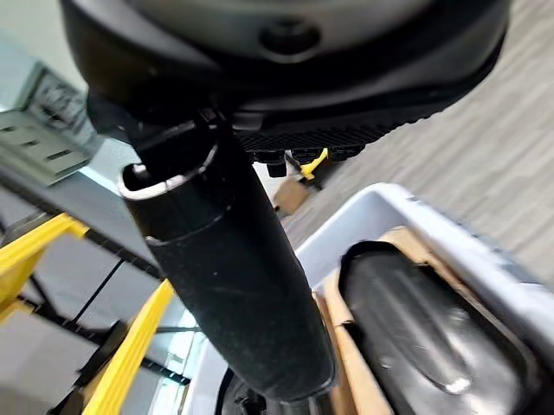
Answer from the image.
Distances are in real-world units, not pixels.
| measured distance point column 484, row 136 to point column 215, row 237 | 126.6 centimeters |
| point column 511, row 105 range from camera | 97.4 centimeters |
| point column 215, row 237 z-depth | 6.1 centimeters |
